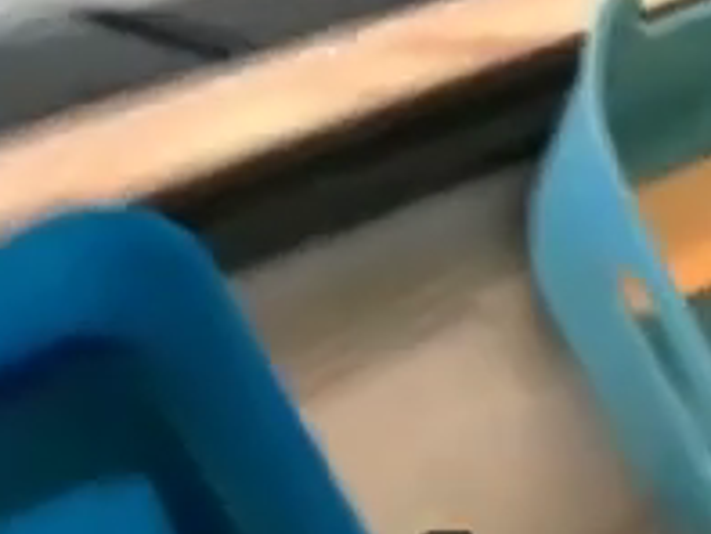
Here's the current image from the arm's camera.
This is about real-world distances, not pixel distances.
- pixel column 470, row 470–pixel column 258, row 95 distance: 10cm
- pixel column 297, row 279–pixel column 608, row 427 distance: 8cm
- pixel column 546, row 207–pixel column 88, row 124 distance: 10cm
